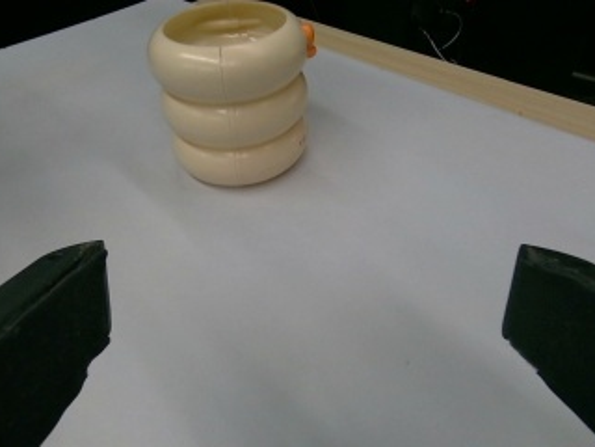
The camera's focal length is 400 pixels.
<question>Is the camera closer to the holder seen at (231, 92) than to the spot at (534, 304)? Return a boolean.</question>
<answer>false</answer>
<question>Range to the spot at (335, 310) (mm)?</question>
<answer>219 mm</answer>
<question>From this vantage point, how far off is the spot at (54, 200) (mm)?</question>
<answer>284 mm</answer>
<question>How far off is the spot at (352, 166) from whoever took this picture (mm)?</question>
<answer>303 mm</answer>
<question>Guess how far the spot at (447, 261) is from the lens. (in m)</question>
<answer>0.240 m</answer>
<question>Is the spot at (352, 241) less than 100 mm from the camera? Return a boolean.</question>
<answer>false</answer>
